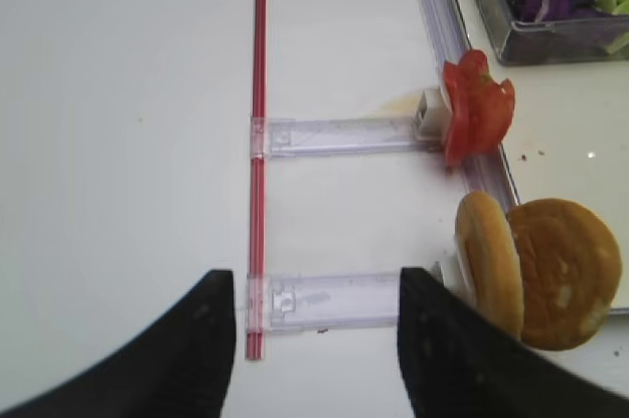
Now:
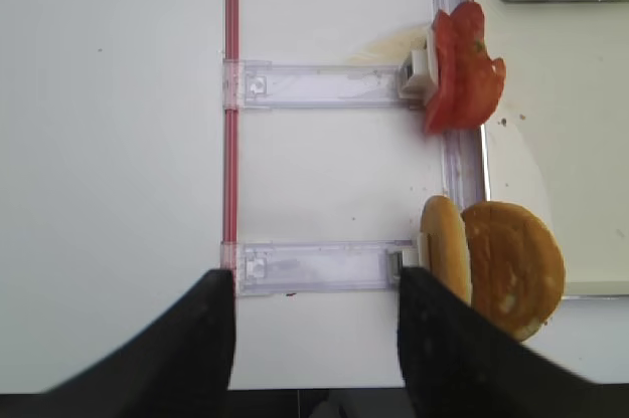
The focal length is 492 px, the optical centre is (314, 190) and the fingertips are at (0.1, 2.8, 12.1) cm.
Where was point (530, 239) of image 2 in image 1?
[572, 218]
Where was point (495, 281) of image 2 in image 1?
[545, 276]
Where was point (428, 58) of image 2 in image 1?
[440, 93]
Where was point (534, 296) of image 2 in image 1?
[591, 274]
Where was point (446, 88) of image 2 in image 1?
[460, 112]
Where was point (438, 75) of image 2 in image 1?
[451, 103]
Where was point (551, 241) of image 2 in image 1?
[593, 216]
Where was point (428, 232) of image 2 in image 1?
[464, 238]
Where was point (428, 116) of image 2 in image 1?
[446, 147]
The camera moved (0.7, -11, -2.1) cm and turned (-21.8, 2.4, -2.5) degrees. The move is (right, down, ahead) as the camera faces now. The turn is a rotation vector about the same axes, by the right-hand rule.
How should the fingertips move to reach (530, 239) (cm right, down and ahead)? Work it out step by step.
In image 1: (572, 218)
Lens distortion: small
Corrected for the turn = (572, 218) rotated by (21.8, -2.4, 2.5) degrees = (560, 38)
Disparity in y = 38 - 239 = -201 px
Pixels from centre = 38 - 190 = -152 px
Depth = (focal length × move down - pixels from centre × move ahead) / disparity = (492 × (-11) - (-152) × (-2.1)) / (-201) = (-5412 - 319.2) / (-201) = -5731.2 / (-201) = 28.5 cm
Right of the camera = (x - centre x) × depth / focal length = (530 - 314) × 28.5 / 492 = 12.5 cm
Down from the camera = (y - centre y) × depth / focal length = (239 - 190) × 28.5 / 492 = 2.8 cm
From the fingertips = (right, down, depth) - fingertips = (12.5, 2.8, 28.5) - (0.1, 2.8, 12.1) = (12.4, 0.0, 16.4) cm
Would closing now pinch that exact spot? no
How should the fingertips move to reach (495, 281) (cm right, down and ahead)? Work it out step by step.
In image 1: (545, 276)
Lens distortion: small
Corrected for the turn = (545, 276) rotated by (21.8, -2.4, 2.5) degrees = (521, 96)
Disparity in y = 96 - 281 = -185 px
Pixels from centre = 96 - 190 = -94 px
Depth = (focal length × move down - pixels from centre × move ahead) / disparity = (492 × (-11) - (-94) × (-2.1)) / (-185) = (-5412 - 197.4) / (-185) = -5609.4 / (-185) = 30.3 cm
Right of the camera = (x - centre x) × depth / focal length = (495 - 314) × 30.3 / 492 = 11.1 cm
Down from the camera = (y - centre y) × depth / focal length = (281 - 190) × 30.3 / 492 = 5.6 cm
From the fingertips = (right, down, depth) - fingertips = (11.1, 5.6, 30.3) - (0.1, 2.8, 12.1) = (11.0, 2.8, 18.2) cm
Would closing now pinch that exact spot? no
